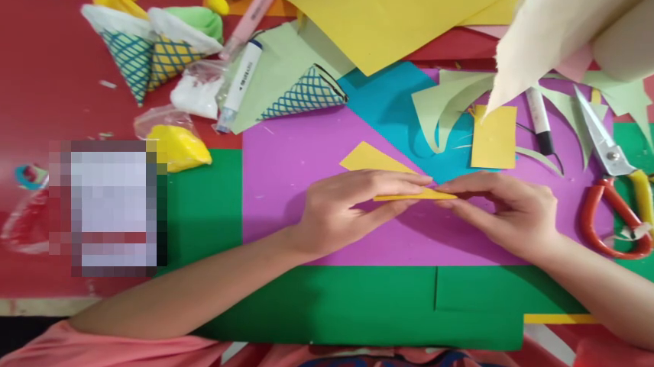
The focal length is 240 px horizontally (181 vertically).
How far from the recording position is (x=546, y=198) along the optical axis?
0.399 feet

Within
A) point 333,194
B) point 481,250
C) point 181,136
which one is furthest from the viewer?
point 181,136

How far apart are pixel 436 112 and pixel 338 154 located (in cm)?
10.8

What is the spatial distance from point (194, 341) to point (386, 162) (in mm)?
280

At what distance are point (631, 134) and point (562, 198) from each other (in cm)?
11.5

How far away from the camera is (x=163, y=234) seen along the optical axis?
0.286m

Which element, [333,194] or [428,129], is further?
[428,129]

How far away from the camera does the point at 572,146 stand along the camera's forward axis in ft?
0.620

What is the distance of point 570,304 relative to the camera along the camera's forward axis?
6.87 inches

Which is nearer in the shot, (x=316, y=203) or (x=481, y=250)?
(x=316, y=203)

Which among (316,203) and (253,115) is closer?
(316,203)

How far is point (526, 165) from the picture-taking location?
0.197 meters

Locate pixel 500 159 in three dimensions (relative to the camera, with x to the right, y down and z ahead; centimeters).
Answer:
(16.6, -3.4, 20.2)

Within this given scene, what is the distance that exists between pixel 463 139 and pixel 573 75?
0.478 ft

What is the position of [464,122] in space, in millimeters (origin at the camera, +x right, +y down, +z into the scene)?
(135, -83, 219)

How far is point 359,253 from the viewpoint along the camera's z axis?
0.766 feet

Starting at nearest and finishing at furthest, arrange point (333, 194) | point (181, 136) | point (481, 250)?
point (333, 194) < point (481, 250) < point (181, 136)

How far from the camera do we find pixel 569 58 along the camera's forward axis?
19.6 cm

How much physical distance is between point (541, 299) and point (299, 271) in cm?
24.6

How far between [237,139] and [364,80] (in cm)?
15.1

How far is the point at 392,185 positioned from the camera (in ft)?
0.500

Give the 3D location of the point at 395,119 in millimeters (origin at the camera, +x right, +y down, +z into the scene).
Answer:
(69, -86, 239)

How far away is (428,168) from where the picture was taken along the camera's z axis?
8.80 inches
